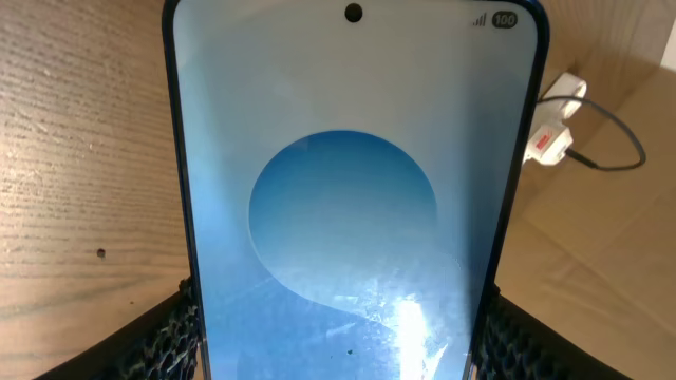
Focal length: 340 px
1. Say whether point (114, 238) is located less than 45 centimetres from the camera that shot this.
yep
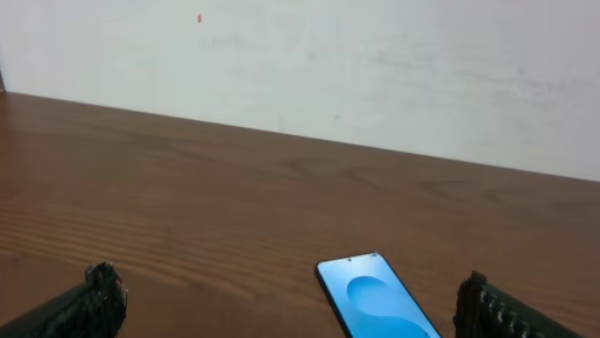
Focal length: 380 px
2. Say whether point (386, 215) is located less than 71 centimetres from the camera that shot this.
yep
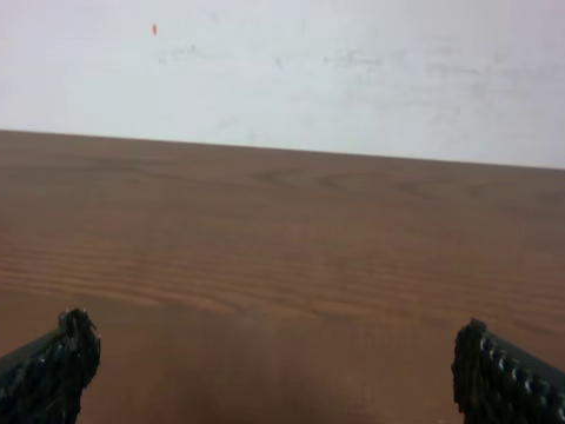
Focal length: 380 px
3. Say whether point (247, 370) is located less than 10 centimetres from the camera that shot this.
nope
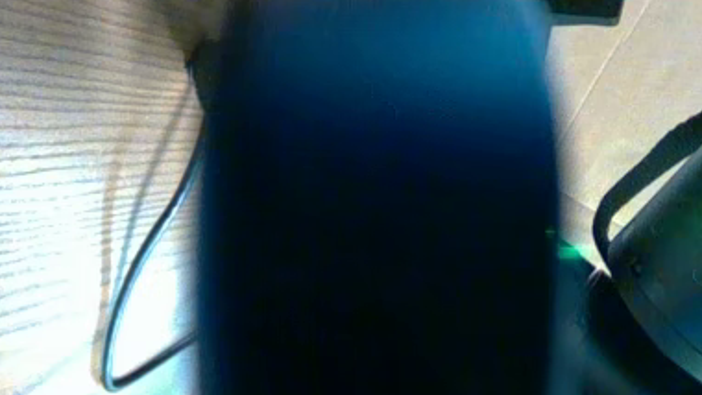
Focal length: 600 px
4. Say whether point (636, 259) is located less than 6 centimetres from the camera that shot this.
nope
